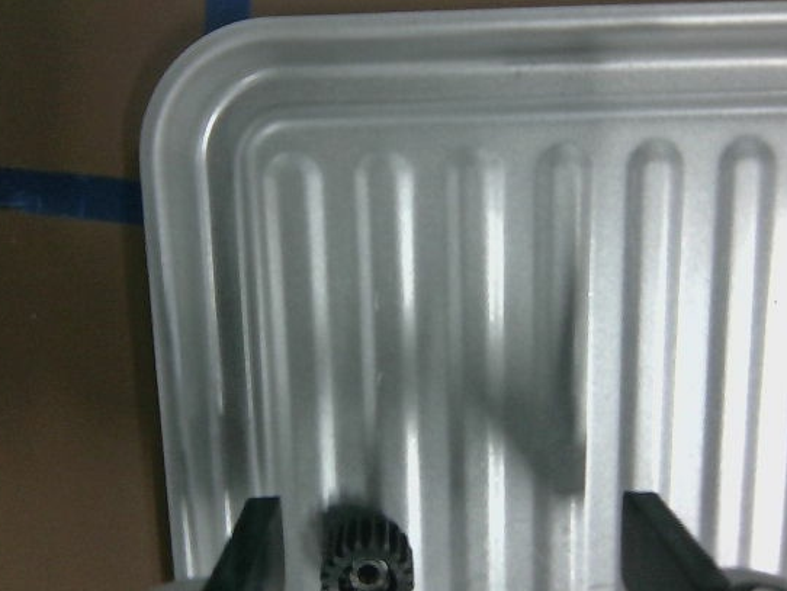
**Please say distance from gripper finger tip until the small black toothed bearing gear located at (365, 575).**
2.3 centimetres

